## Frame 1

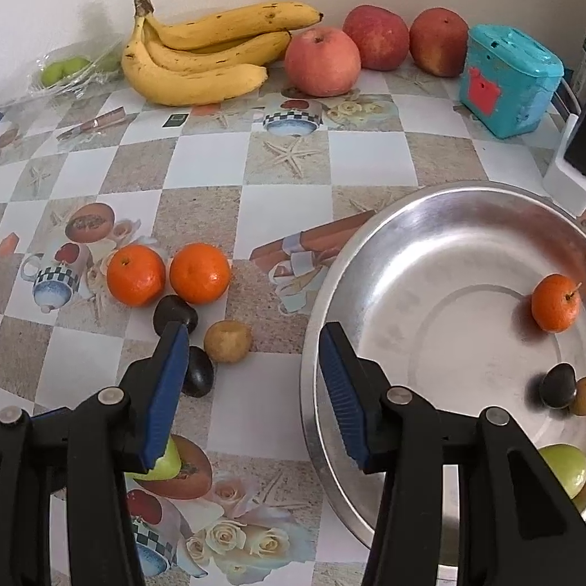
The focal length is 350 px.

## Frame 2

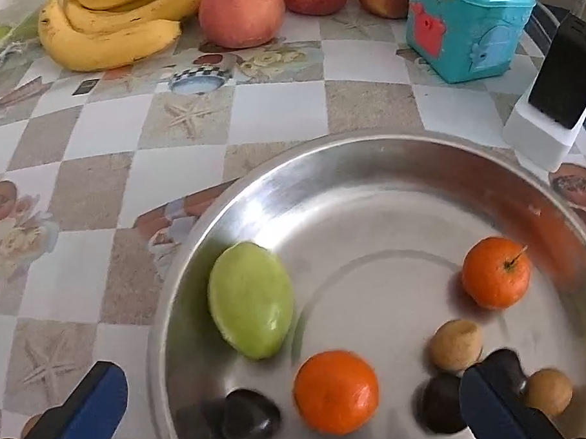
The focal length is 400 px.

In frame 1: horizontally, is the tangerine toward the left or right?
Left
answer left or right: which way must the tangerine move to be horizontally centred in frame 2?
Left
